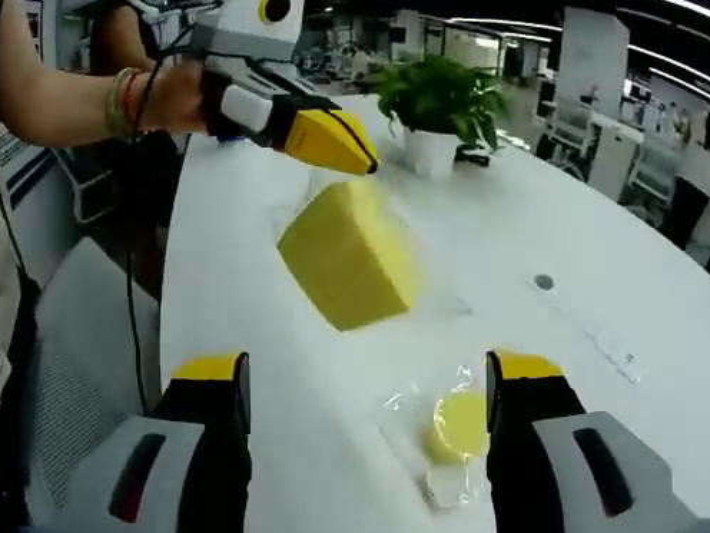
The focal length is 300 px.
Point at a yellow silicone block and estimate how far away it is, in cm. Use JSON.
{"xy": [347, 252], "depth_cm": 18.3}
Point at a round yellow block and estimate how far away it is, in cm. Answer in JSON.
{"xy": [455, 436], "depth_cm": 22.9}
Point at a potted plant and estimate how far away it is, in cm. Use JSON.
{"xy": [445, 102], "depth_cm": 64.5}
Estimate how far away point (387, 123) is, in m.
1.259
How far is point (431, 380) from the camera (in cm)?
32.2
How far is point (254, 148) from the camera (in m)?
0.973
